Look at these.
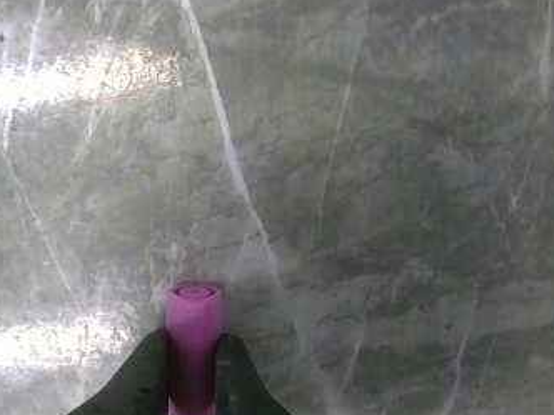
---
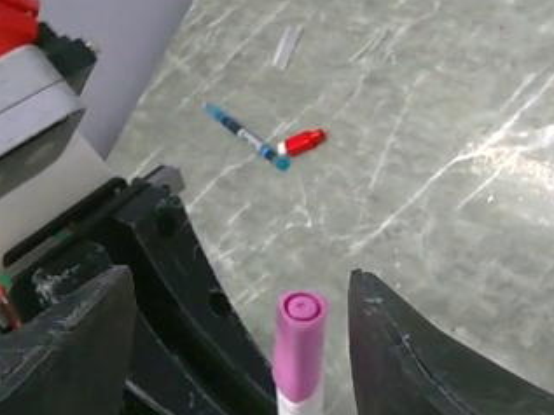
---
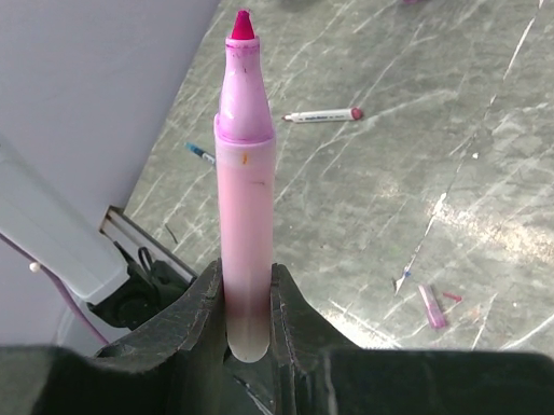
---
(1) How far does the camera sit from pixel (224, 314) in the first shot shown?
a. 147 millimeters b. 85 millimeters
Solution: a
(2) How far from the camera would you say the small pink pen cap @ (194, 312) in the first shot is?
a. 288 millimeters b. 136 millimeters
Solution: b
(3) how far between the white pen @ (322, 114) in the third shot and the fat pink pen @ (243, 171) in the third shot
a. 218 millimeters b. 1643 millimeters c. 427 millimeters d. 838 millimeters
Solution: c
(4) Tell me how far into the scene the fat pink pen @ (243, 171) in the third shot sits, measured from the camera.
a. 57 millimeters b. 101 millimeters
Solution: b
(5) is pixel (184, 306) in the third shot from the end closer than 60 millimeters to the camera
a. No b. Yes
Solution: a
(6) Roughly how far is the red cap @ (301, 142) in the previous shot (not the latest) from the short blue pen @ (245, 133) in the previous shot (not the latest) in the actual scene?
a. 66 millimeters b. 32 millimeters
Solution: a
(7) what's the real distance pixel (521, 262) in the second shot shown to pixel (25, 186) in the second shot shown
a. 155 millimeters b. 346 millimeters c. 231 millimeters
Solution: b
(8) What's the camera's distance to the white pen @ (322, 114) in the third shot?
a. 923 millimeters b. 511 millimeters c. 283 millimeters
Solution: b
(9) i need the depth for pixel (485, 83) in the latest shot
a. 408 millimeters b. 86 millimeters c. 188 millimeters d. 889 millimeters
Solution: a
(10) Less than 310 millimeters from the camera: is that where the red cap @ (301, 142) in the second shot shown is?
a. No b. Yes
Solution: a
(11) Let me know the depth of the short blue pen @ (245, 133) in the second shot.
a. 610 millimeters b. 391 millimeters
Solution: a
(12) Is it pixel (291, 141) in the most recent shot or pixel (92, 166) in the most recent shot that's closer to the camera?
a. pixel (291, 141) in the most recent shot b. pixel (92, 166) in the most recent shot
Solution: a
